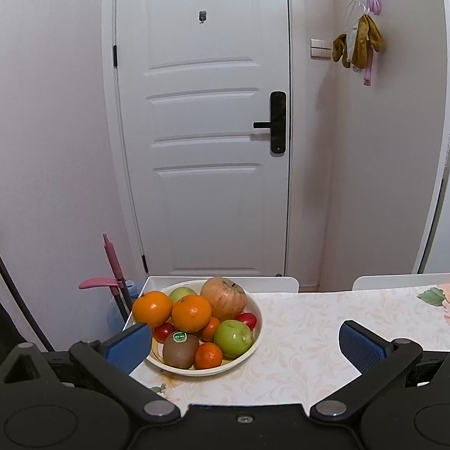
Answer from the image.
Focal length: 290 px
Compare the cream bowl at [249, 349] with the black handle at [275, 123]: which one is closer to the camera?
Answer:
cream bowl
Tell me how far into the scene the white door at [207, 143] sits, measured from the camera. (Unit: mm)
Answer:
1215
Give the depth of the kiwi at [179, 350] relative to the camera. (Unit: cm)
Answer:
36.6
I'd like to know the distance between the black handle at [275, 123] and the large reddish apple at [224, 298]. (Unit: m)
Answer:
0.970
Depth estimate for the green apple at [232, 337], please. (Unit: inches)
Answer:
14.8
